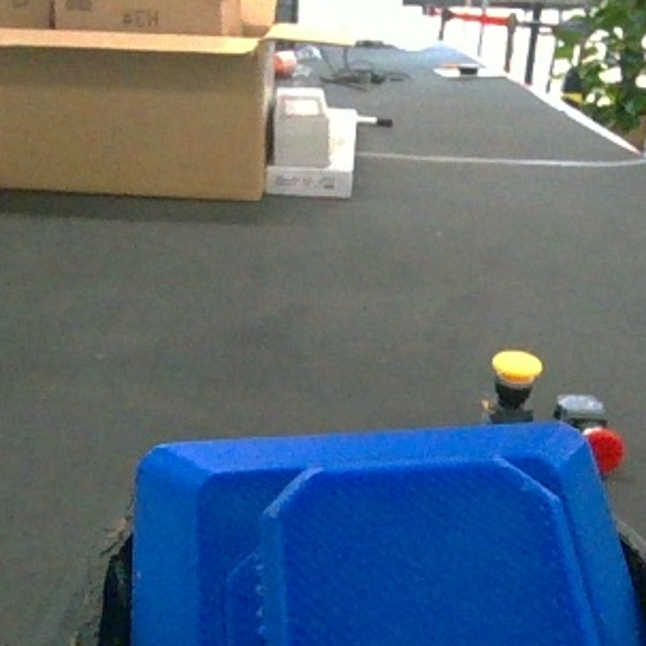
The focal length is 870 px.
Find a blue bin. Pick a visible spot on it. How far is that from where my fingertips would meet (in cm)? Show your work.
Where the fingertips would meet: at (353, 528), depth: about 10.0 cm
Blue bin: at (386, 625), depth: about 7.2 cm
Forward = object depth - fingertip depth = 7.2 - 10.0 = -2.8 cm
Right of the fingertips: about 0.0 cm
Down from the fingertips: about 0.2 cm
Total distance = sqrt(forward^2 + right^2 + down^2) = sqrt((-2.8)^2 + 0.0^2 + 0.2^2) = 2.8 cm
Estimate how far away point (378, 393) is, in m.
0.806
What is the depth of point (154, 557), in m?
0.077
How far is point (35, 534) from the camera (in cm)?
60.5
